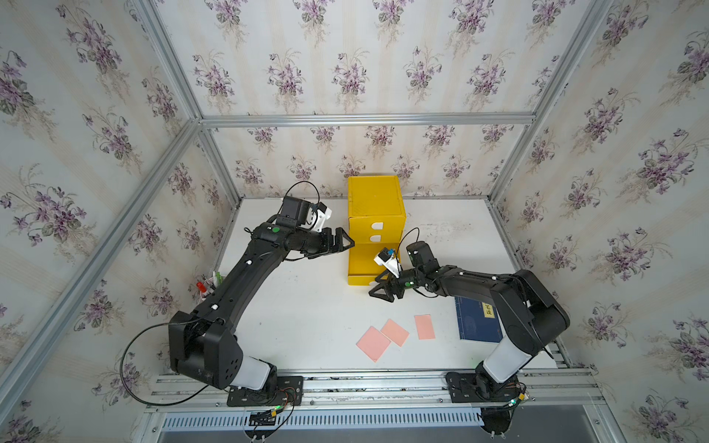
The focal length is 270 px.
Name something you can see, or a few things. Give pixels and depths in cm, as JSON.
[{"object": "pink sticky pad large", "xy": [374, 343], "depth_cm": 83.8}, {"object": "pink sticky pad", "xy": [397, 334], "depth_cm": 86.3}, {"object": "pink sticky pad", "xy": [424, 328], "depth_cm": 86.8}, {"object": "aluminium mounting rail", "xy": [325, 392], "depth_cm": 75.8}, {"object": "dark blue book", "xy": [474, 325], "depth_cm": 86.0}]
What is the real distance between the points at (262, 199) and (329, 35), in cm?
72.4
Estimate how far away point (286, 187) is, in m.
1.22
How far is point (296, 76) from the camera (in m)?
0.88
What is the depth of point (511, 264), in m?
1.03
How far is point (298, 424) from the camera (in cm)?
70.3
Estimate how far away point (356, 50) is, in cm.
82.7
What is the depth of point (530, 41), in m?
0.81
